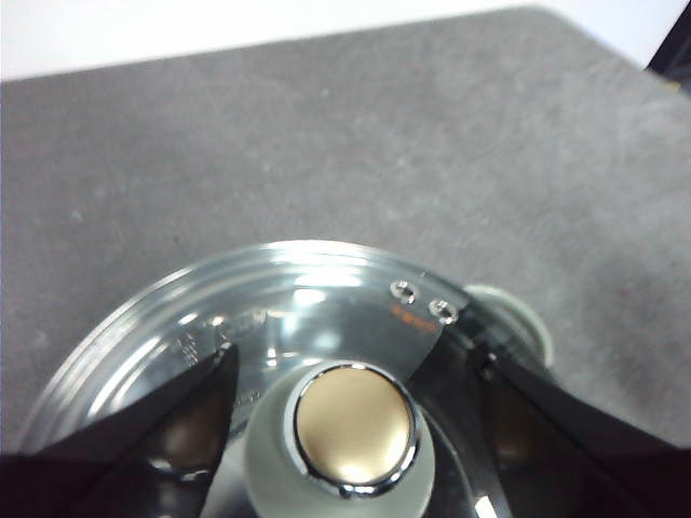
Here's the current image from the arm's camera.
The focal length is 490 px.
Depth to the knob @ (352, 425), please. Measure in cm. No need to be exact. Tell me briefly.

The knob @ (352, 425) is at a depth of 16 centimetres.

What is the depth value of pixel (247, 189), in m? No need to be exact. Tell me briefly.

Pixel (247, 189) lies at roughly 0.48 metres from the camera.

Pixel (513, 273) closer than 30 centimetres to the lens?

No

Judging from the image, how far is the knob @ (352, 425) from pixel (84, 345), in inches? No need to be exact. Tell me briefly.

Measured point to point, the knob @ (352, 425) and pixel (84, 345) are 5 inches apart.

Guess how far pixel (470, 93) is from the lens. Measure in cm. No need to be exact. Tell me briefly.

The depth of pixel (470, 93) is 67 centimetres.

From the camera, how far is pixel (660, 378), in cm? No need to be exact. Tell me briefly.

Measured from the camera, pixel (660, 378) is 43 centimetres away.

